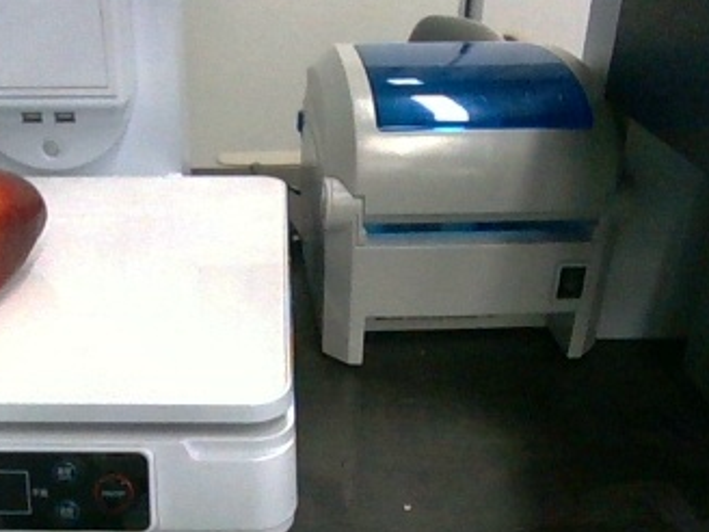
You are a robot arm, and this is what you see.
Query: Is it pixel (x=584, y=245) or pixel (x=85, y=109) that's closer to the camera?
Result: Closer: pixel (x=584, y=245)
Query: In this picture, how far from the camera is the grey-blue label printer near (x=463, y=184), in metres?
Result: Estimated at 0.52 m.
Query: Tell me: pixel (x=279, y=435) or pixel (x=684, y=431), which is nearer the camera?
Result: Pixel (x=279, y=435) is nearer.
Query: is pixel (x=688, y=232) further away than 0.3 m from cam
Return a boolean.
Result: true
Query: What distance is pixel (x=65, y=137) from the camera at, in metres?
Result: Its depth is about 0.65 m.
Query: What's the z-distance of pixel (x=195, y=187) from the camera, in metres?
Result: 0.59 m.
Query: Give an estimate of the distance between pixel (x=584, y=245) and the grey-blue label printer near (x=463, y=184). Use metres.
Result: It's about 0.08 m.
